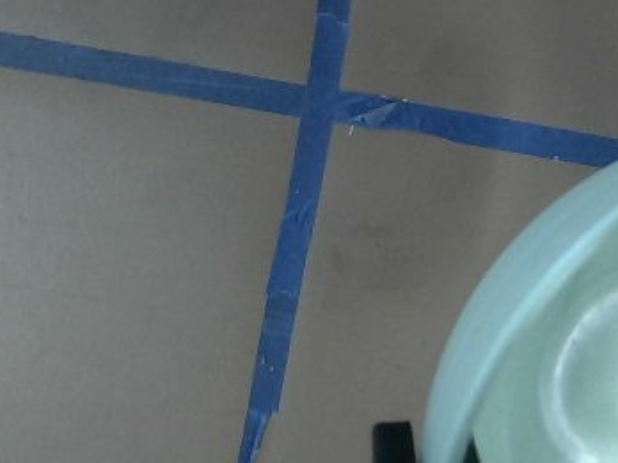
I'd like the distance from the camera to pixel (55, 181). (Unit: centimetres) 26.0 cm
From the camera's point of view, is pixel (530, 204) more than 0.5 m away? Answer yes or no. no
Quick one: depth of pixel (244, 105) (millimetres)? 254 mm
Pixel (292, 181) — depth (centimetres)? 26.0 cm
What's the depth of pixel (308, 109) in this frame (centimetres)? 25.5 cm
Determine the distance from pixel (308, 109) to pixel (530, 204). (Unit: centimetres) 7.7 cm
